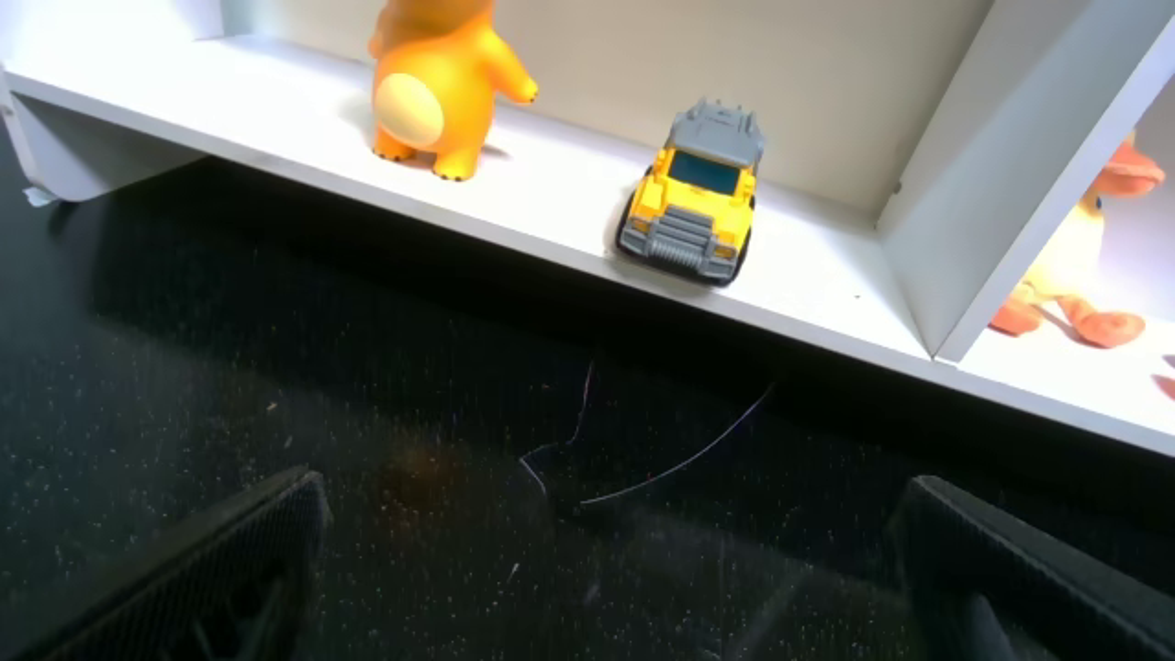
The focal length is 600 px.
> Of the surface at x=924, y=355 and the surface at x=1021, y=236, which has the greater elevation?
the surface at x=1021, y=236
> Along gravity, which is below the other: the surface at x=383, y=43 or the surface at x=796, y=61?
the surface at x=383, y=43
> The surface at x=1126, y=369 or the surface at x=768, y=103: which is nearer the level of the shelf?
the surface at x=1126, y=369
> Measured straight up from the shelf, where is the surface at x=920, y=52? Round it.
0.11 metres
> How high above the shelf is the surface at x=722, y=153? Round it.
0.06 metres
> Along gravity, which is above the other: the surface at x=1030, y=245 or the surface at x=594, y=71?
the surface at x=1030, y=245
